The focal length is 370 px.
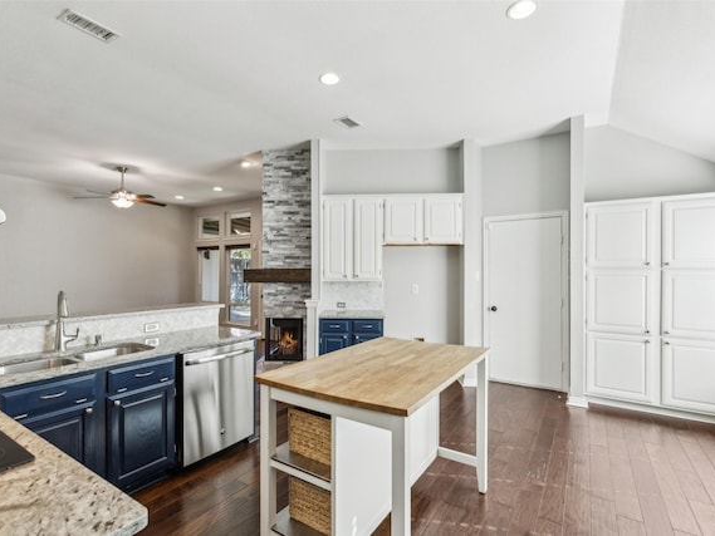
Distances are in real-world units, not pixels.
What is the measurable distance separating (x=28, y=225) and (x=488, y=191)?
762 centimetres

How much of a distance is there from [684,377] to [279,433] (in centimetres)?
384

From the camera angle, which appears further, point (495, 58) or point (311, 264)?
point (311, 264)

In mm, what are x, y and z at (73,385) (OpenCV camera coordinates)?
(-1618, 672, 2111)

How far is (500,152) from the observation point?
470cm

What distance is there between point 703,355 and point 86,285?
940 cm

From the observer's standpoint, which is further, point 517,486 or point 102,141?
point 102,141

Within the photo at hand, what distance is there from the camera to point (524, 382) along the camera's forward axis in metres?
4.53

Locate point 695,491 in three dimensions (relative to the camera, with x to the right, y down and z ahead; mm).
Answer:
(2210, 1461, 2415)

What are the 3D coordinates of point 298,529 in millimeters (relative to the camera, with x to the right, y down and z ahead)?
(-299, 1324, 1876)

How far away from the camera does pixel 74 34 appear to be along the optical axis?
8.24ft

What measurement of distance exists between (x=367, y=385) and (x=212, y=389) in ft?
5.20

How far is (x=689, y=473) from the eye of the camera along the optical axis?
8.60 feet

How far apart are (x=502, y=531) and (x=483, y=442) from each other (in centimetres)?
49

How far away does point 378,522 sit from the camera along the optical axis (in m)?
2.06

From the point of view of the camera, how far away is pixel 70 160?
5339 mm

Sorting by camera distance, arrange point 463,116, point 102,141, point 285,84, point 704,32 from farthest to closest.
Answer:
point 102,141 > point 463,116 > point 285,84 > point 704,32

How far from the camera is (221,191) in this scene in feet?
24.7

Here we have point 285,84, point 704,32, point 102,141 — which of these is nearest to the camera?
point 704,32

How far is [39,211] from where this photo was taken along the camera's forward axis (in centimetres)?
661

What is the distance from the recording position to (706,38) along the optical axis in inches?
91.7

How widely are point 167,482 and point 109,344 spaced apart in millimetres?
1068
